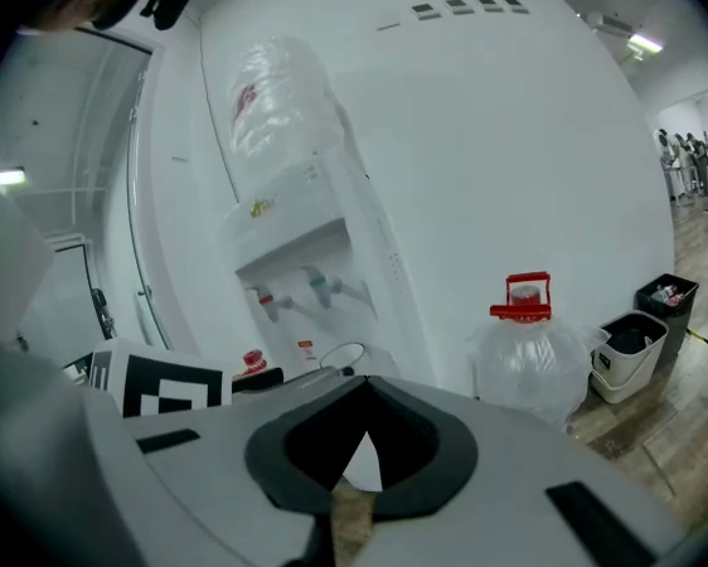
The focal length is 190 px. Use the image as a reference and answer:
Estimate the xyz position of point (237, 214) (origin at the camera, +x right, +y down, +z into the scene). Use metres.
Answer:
(-0.205, -0.117, 0.298)

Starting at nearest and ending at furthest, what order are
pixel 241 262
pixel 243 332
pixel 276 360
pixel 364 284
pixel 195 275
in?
pixel 364 284
pixel 241 262
pixel 276 360
pixel 195 275
pixel 243 332

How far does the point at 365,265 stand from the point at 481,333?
0.365 metres

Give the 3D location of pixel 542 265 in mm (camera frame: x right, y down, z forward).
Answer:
(512, -47, 378)

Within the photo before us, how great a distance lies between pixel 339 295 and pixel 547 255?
559 millimetres

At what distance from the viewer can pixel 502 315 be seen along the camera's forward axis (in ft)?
0.884

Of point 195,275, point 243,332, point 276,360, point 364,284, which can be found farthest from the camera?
point 243,332

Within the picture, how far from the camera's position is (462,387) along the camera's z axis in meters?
0.509

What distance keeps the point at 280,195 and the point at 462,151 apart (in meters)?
0.456

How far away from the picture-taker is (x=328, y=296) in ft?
0.887

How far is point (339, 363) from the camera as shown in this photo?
34.0 cm

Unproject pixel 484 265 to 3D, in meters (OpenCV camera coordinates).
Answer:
(0.340, -0.047, 0.431)

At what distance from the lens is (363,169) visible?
0.463m

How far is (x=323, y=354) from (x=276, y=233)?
0.231m

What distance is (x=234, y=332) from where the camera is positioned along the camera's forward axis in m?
0.735

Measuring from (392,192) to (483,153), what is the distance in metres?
0.267

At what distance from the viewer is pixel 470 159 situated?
0.380 m

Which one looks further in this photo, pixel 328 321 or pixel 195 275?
pixel 195 275

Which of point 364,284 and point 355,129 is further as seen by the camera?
point 355,129

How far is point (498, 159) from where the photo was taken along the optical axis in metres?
0.356

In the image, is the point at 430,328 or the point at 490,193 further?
the point at 430,328

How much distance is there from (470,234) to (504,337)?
26.3 centimetres

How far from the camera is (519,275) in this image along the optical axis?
0.372 metres
